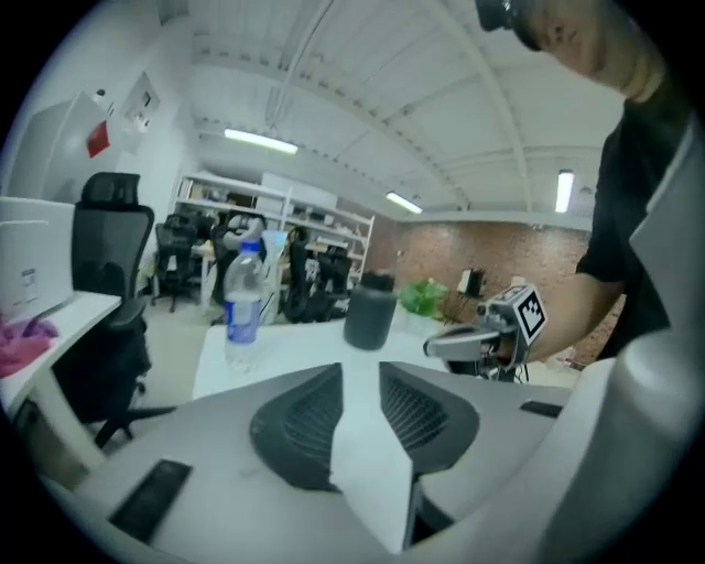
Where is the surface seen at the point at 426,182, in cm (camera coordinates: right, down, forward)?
(154.2, -206.4, 308.6)

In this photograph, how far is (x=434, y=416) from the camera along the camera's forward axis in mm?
62

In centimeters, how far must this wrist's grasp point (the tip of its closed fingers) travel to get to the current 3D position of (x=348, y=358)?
31.6

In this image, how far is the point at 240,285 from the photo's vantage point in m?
0.231

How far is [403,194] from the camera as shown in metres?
3.920

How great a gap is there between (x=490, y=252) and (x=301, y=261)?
3987 mm

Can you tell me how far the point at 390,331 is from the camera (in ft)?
2.014

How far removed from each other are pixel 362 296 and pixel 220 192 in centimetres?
397.6

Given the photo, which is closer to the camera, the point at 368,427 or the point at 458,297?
the point at 368,427

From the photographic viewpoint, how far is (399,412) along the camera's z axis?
0.088 metres

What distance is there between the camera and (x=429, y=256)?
422.2 centimetres

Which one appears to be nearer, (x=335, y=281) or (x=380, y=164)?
(x=335, y=281)

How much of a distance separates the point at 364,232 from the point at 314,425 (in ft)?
14.760

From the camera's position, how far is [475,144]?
66.27 inches

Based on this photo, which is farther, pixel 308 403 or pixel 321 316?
pixel 321 316

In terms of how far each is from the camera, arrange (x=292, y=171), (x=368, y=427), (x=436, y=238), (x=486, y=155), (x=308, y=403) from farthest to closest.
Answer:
(x=436, y=238), (x=292, y=171), (x=486, y=155), (x=368, y=427), (x=308, y=403)

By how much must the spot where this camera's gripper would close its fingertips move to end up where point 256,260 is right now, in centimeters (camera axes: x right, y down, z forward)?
(-17.3, -8.5, 14.5)

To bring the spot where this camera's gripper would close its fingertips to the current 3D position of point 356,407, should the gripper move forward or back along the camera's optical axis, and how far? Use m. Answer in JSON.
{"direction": "forward", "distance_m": 0.135}

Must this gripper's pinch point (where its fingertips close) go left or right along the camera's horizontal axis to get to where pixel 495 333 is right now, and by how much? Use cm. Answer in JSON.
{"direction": "right", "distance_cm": 18.7}

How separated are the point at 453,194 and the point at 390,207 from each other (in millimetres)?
1945

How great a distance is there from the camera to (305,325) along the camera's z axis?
516 millimetres

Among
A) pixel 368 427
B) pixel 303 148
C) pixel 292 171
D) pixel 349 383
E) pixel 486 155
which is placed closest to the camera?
pixel 368 427

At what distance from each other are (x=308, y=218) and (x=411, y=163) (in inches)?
88.95

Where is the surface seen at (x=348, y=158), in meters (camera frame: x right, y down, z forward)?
(-0.113, -2.399, 2.866)

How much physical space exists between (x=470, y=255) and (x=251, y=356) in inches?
173.80

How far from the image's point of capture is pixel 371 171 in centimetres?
320.1

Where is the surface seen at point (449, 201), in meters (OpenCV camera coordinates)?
(2.361, -1.932, 3.561)
